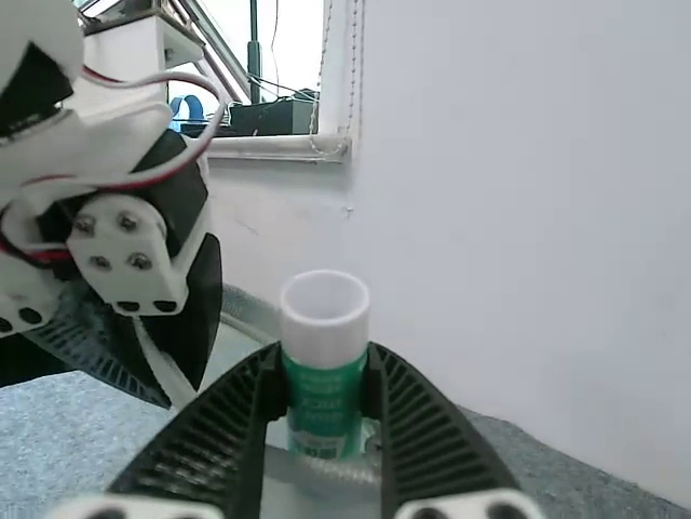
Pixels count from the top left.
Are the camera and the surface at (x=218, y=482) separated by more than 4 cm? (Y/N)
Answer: Y
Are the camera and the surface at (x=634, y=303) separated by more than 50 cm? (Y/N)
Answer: N
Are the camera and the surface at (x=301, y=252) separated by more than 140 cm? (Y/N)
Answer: N
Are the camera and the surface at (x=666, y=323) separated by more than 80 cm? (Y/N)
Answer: N
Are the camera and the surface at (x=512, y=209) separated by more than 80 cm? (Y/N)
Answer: N
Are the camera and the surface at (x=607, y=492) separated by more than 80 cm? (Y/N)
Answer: N
